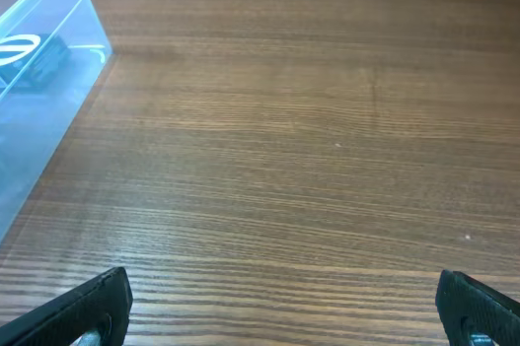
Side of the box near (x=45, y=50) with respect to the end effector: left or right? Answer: Left, as far as I can tell.
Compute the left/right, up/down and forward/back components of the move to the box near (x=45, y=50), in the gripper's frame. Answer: The gripper should go 20.0 cm left, 5.1 cm up and 19.8 cm forward.
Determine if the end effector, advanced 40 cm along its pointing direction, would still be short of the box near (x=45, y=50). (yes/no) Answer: No.
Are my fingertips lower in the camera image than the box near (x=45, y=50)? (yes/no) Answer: Yes.
